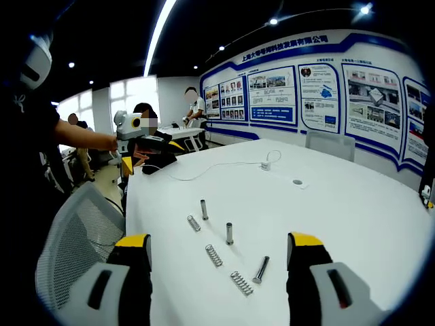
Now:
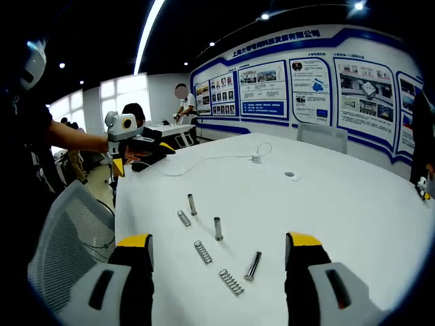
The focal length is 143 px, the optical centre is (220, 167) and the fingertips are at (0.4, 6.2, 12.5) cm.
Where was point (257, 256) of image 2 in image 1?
[265, 261]
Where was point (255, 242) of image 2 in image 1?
[263, 247]
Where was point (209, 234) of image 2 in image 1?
[220, 239]
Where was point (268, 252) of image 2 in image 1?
[275, 256]
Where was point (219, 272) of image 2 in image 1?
[231, 274]
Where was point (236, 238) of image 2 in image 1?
[246, 242]
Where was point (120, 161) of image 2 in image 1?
[129, 160]
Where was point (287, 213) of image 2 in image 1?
[294, 220]
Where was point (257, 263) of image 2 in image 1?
[265, 267]
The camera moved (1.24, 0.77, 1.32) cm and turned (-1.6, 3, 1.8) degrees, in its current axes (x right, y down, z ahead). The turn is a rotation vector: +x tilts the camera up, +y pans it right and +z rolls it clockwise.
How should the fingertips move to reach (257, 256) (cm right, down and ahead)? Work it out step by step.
In image 1: (265, 261)
Lens distortion: too large to triangulate
Depth ≈ 21.2 cm
Right of the camera ≈ 6.7 cm
Down from the camera ≈ 15.8 cm
Offset = (right, down, depth) - fingertips = (6.7, 15.8, 21.2) - (0.4, 6.2, 12.5) = (6.3, 9.6, 8.7) cm
Would the fingertips close on that exact spot? no
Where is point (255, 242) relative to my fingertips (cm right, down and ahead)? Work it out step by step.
In image 1: (263, 247)
Lens distortion: too large to triangulate
Depth ≈ 25.2 cm
Right of the camera ≈ 7.0 cm
Down from the camera ≈ 15.0 cm
Offset = (right, down, depth) - fingertips = (7.0, 15.0, 25.2) - (0.4, 6.2, 12.5) = (6.6, 8.8, 12.7) cm
Would the fingertips close on that exact spot? no
